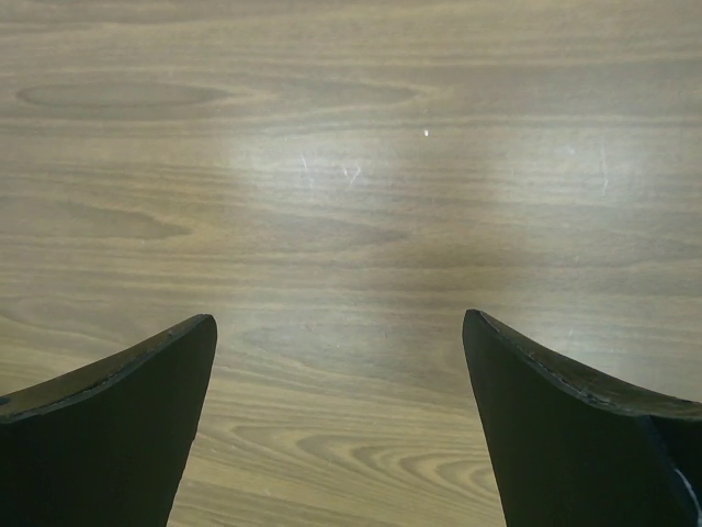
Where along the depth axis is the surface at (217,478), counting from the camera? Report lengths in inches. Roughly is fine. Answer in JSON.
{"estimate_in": 12}
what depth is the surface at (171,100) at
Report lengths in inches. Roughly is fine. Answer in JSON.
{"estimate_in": 10}
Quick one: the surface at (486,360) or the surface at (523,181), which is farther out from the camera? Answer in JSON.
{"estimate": "surface at (523,181)"}
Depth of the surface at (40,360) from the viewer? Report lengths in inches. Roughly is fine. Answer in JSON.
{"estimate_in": 12}
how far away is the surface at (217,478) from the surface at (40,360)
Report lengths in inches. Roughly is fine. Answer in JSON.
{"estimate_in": 6}
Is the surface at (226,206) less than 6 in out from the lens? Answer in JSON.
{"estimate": false}
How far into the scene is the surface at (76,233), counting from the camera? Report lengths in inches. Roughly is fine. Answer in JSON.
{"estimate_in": 11}
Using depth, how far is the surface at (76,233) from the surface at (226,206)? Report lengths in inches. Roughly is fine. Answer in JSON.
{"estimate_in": 5}
